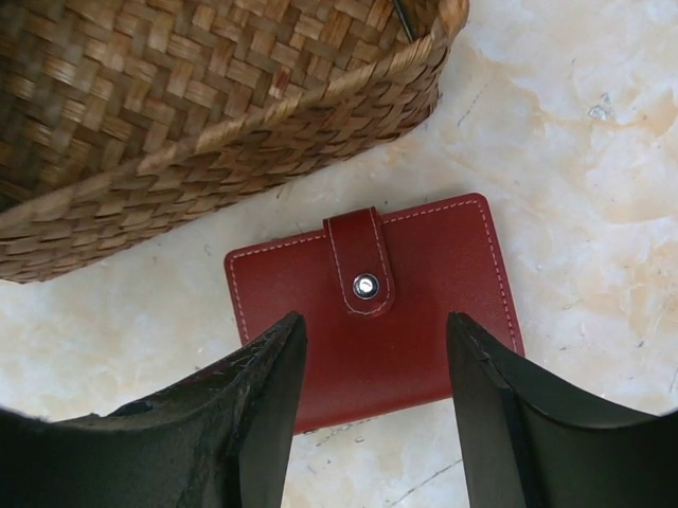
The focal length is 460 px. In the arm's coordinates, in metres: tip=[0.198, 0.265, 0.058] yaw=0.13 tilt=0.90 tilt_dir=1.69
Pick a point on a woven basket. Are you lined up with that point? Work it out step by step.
Woven basket: pixel (153, 127)
Spot straight below the gripper: (378, 314)
Error right in the picture ≈ -0.093 m
Error up in the picture ≈ 0.075 m
Picture right, in the arm's axes = (cos(yaw), sin(yaw)) = (cos(0.13), sin(0.13)) = (0.992, 0.130)
Picture up, in the arm's axes = (-sin(yaw), cos(yaw)) = (-0.130, 0.992)
Move = error right · picture right + error up · picture up = -0.093 · (0.992, 0.130) + 0.075 · (-0.130, 0.992) = (-0.102, 0.062) m
Goal = tip + move = (0.198, 0.265) + (-0.102, 0.062) = (0.096, 0.327) m
Length of the move = √((-0.102)² + 0.062²) = 0.119 m
Lined up (within 0.02 m)? 0.119 ≥ 0.02, so no
